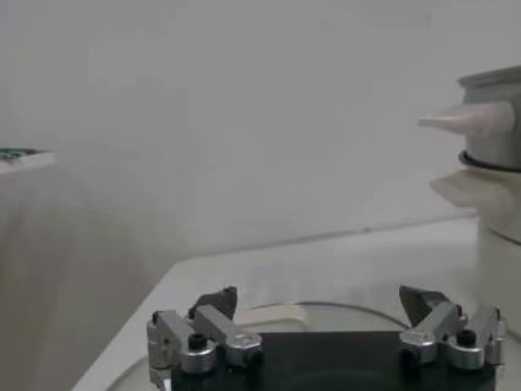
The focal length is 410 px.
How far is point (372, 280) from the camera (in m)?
0.501
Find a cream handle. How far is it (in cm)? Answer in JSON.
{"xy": [473, 120], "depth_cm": 29.4}
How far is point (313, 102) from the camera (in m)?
0.643
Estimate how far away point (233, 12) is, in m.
0.614
